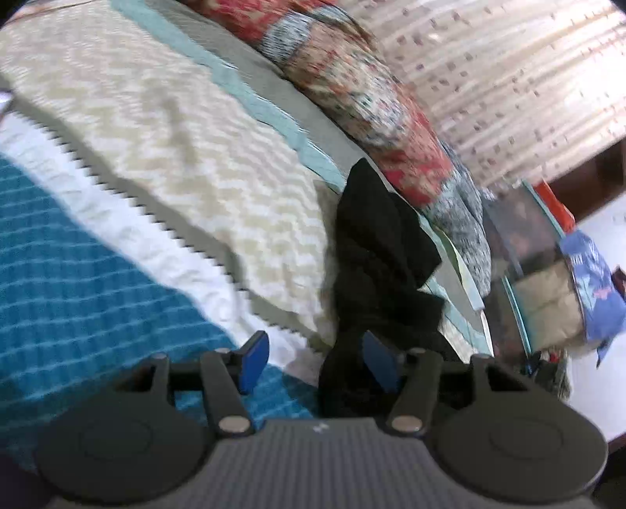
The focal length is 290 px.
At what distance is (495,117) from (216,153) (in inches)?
59.60

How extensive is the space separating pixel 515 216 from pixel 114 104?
1665 millimetres

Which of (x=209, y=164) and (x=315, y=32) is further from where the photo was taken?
(x=315, y=32)

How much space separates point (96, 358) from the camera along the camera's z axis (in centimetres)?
11.9

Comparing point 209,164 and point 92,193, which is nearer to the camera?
point 92,193

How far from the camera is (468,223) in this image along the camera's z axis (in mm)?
942

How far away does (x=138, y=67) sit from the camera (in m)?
0.225

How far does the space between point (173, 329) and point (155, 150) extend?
155 millimetres

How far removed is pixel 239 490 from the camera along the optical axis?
4.0 cm

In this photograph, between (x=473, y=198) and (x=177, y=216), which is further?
(x=473, y=198)

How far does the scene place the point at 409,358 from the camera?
0.313ft

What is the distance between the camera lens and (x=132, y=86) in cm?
20.9

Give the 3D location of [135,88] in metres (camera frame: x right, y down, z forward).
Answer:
(-0.190, -0.188, 0.212)

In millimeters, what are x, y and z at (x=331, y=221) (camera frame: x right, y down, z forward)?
(16, -71, 414)

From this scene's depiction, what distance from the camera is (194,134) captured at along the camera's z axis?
0.251 meters

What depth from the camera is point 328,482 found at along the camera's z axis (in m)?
0.044

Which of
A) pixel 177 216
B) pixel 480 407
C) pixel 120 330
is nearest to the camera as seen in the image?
pixel 480 407

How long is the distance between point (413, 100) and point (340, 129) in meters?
0.445

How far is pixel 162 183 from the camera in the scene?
0.663ft

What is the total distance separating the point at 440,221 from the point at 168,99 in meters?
0.859

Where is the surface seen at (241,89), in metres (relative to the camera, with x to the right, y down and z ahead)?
(-0.126, -0.291, 0.391)

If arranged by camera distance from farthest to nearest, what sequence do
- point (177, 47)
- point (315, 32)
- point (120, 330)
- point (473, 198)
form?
point (473, 198), point (315, 32), point (177, 47), point (120, 330)

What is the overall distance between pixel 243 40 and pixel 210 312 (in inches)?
22.90
